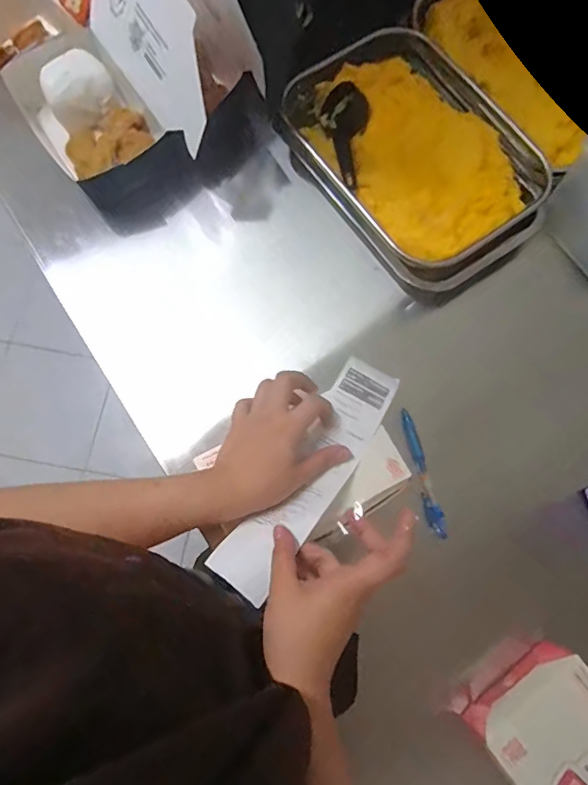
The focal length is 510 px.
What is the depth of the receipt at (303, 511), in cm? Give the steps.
Opposite edges: (379, 371), (231, 587)
Physical span parallel to the image plane ≈ 23.3 cm
Span in the image = √((379 − 231)² + (587 − 371)²) = 262 px
Depth = focal length × physical span / span in the image = 510 × 23.3 / 262 = 45.4 cm
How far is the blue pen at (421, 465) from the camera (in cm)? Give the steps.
Opposite edges: (401, 410), (442, 539)
Physical span parallel to the image plane ≈ 14.0 cm
Span in the image = √((442 − 401)² + (539 − 410)²) = 135 px
Depth = focal length × physical span / span in the image = 510 × 14.0 / 135 = 52.9 cm
